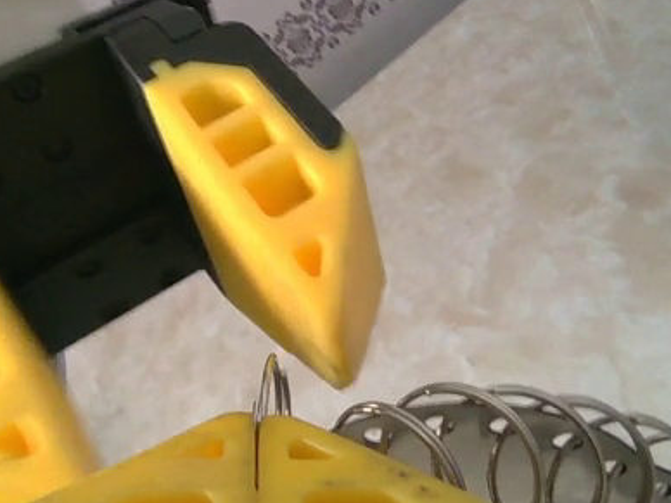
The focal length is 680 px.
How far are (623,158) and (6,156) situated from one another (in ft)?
1.50

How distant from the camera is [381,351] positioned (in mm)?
507

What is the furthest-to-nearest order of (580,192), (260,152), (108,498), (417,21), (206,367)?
(417,21), (206,367), (580,192), (260,152), (108,498)

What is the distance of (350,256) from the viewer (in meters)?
0.11

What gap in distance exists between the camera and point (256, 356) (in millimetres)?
572

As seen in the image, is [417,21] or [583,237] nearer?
[583,237]

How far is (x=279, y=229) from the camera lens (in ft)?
0.35

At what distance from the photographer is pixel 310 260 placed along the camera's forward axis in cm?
10.7

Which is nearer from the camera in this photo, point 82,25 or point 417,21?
point 82,25

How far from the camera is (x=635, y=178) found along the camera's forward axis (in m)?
0.48

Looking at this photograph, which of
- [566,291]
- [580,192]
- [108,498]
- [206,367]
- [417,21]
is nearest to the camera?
[108,498]

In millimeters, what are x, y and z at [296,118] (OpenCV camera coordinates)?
(-7, -24, 120)

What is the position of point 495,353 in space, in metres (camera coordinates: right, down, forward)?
(0.101, 0.064, 0.457)

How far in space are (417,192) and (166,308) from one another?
0.28 metres

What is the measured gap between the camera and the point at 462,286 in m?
0.51

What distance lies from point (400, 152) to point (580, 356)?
277 mm

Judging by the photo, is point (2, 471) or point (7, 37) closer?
point (2, 471)

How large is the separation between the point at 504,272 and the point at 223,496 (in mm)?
441

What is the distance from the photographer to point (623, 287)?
1.437 feet

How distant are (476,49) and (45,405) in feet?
2.13

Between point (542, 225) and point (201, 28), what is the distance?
40.7cm

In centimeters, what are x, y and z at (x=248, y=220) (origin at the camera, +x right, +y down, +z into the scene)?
(-1.4, -0.5, 10.9)

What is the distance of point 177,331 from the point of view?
25.76 inches
